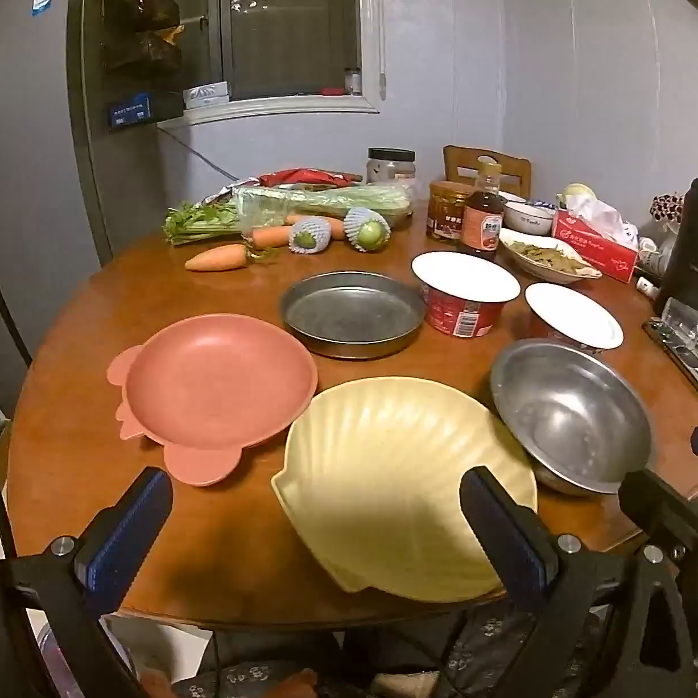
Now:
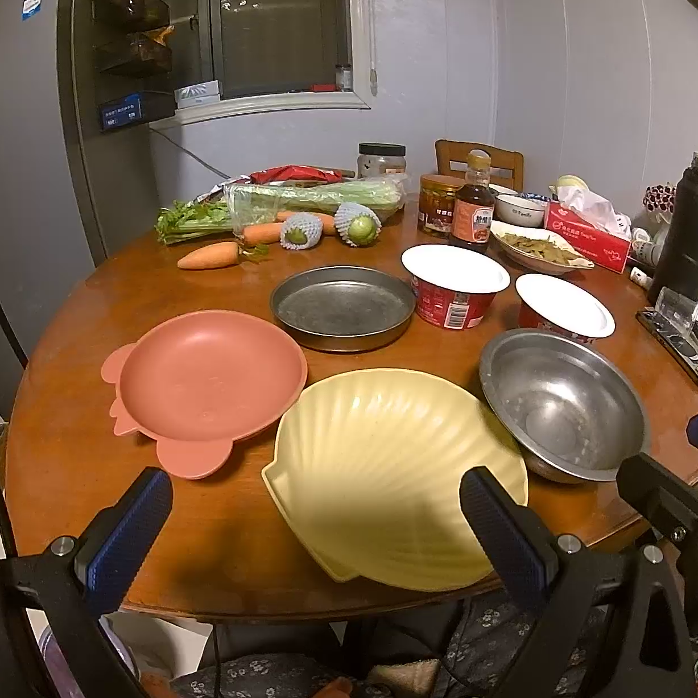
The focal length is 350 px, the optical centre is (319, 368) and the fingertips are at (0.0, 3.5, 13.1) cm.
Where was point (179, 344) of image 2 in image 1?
[186, 347]
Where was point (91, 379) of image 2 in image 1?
[96, 381]
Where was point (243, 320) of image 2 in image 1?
[252, 324]
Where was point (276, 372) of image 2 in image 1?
[285, 378]
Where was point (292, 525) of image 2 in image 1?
[301, 534]
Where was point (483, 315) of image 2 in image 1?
[492, 324]
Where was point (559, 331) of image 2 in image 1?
[568, 341]
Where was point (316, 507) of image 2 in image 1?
[325, 516]
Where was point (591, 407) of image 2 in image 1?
[599, 418]
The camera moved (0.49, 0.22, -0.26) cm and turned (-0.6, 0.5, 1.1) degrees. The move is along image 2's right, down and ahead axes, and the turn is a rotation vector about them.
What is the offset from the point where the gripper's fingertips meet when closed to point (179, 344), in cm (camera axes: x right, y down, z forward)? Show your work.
Match in image 1: (186, 347)
Lens distortion: small
Corrected for the turn = (186, 347) rotated by (0.6, -0.5, -1.1) degrees = (182, 346)
Shift in x = 182 − 179 = 3 px, too small to triangulate
Depth ≈ 28.8 cm
Right of the camera ≈ -12.3 cm
Down from the camera ≈ -2.1 cm
Offset = (right, down, depth) − fingertips = (-12.3, -2.1, 28.8) − (0.0, 3.5, 13.1) = (-12.3, -5.6, 15.7) cm
Would closing now pinch that exact spot? no
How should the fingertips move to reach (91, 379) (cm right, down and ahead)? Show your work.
Match in image 1: (96, 381)
Lens distortion: too large to triangulate
Depth ≈ 27.7 cm
Right of the camera ≈ -21.3 cm
Down from the camera ≈ 1.0 cm
Offset = (right, down, depth) − fingertips = (-21.3, 1.0, 27.7) − (0.0, 3.5, 13.1) = (-21.3, -2.5, 14.6) cm
Would closing now pinch that exact spot? no
